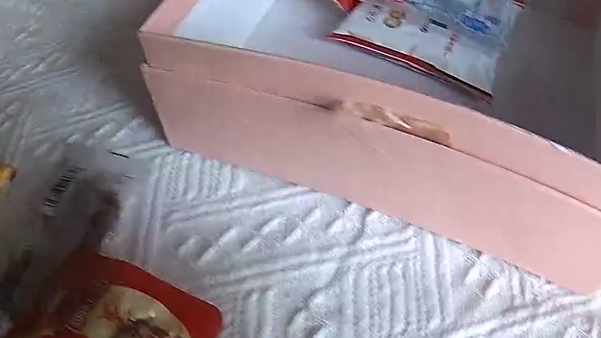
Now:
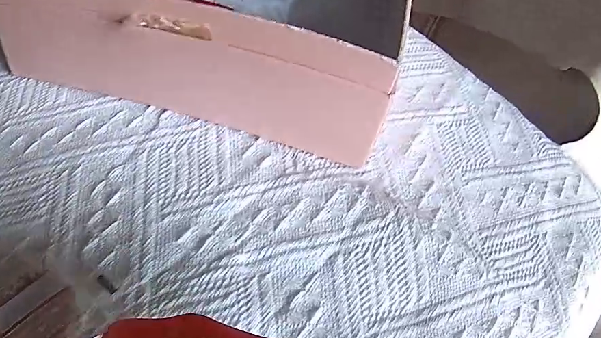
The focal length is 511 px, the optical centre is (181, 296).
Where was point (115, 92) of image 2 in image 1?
[307, 182]
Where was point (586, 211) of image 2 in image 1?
out of view
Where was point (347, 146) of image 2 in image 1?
[583, 275]
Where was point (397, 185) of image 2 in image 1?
out of view
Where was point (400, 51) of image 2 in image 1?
out of view
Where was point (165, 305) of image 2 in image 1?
out of view
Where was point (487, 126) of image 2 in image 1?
out of view
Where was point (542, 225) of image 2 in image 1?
out of view
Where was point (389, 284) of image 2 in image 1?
out of view
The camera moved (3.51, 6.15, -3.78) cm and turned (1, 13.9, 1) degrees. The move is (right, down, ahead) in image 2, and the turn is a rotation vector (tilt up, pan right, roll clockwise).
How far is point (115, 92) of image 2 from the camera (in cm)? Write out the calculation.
Match in image 1: (307, 182)
Lens distortion: too large to triangulate
Estimated depth ≈ 24.5 cm
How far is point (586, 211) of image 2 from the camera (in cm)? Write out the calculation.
Match in image 1: out of view, so can't triangulate
Estimated depth ≈ 22.2 cm
